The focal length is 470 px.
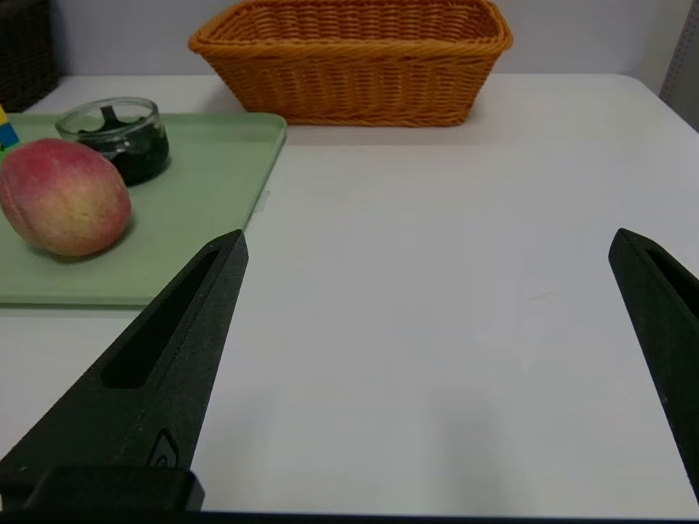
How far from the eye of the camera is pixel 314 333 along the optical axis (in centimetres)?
26.6

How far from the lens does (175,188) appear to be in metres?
0.40

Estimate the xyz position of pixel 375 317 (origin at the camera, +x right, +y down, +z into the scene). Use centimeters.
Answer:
(1.5, 3.2, 27.1)

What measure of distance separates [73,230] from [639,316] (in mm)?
311

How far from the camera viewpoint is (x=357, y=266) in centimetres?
30.9

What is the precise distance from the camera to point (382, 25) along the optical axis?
1.827ft

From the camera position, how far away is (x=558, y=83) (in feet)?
1.82

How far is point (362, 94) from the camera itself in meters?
0.45

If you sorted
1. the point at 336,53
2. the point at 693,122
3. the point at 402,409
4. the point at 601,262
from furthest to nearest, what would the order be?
1. the point at 693,122
2. the point at 336,53
3. the point at 601,262
4. the point at 402,409

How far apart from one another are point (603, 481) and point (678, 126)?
16.05 inches

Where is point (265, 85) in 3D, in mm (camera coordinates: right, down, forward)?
(-78, -167, 453)

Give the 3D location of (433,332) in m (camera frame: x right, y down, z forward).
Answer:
(0.047, 0.039, 0.259)

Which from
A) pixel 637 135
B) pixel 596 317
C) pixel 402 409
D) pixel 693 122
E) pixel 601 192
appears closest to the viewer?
pixel 402 409

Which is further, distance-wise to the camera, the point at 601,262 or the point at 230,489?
the point at 601,262

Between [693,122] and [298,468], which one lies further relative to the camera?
[693,122]

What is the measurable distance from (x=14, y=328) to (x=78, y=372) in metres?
0.06

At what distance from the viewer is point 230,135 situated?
18.65 inches

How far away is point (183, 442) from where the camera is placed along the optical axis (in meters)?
0.08

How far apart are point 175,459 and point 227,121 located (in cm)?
45.0

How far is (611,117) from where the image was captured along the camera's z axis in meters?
0.47

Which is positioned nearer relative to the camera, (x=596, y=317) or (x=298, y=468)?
(x=298, y=468)

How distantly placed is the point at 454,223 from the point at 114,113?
308 mm

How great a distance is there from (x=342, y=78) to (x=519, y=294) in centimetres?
26.7
